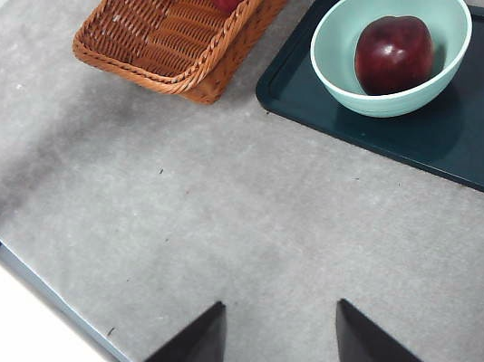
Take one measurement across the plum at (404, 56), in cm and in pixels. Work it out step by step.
True size ≈ 6.0 cm
Opposite edges: (355, 56), (432, 56)
Apparent size = 432 - 355 = 77 px
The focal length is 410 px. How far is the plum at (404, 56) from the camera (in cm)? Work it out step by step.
Depth = focal length * true size / apparent size = 410 * 6.0 / 77 = 31.9 cm
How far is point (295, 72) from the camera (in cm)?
41.2
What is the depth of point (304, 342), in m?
0.305
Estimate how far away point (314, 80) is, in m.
0.401
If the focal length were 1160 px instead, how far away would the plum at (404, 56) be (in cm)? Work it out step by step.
Depth = focal length * true size / apparent size = 1160 * 6.0 / 77 = 90.4 cm
